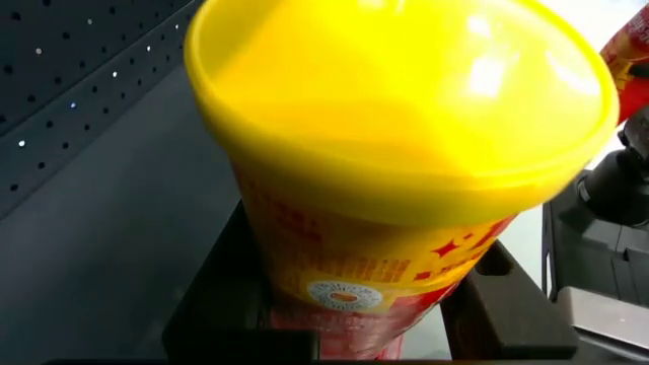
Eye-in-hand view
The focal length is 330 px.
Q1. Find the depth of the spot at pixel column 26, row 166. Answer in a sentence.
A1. I'd say 257 millimetres.

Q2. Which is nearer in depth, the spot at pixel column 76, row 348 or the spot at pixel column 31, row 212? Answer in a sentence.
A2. The spot at pixel column 76, row 348 sits closer.

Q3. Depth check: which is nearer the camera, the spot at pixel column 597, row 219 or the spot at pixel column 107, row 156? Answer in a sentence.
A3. The spot at pixel column 107, row 156 is the nearer one.

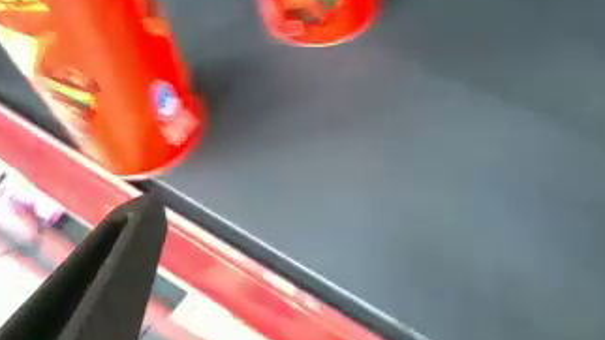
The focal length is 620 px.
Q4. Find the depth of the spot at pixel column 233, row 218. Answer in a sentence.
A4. I'd say 292 millimetres.

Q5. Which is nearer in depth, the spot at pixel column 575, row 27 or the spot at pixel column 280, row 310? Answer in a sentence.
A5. The spot at pixel column 280, row 310 sits closer.

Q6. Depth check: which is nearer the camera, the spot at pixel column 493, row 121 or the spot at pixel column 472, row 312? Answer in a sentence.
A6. The spot at pixel column 472, row 312 is the nearer one.

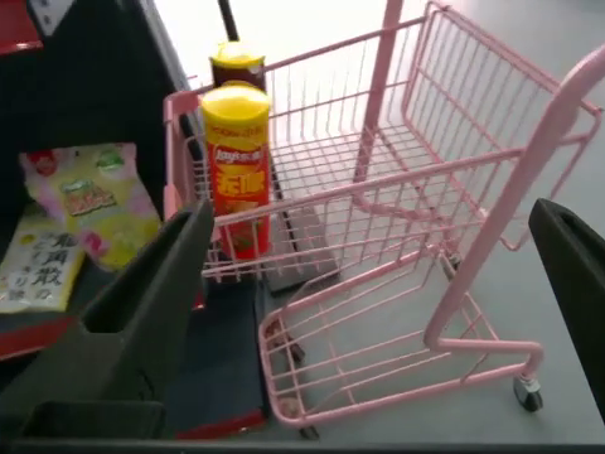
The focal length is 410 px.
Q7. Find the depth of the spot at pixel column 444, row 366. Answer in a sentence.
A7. I'd say 997 millimetres.

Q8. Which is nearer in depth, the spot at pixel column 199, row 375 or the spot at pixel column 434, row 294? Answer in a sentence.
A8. The spot at pixel column 199, row 375 sits closer.

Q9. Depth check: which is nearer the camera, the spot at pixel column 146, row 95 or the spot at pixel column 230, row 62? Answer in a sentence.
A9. The spot at pixel column 230, row 62 is the nearer one.

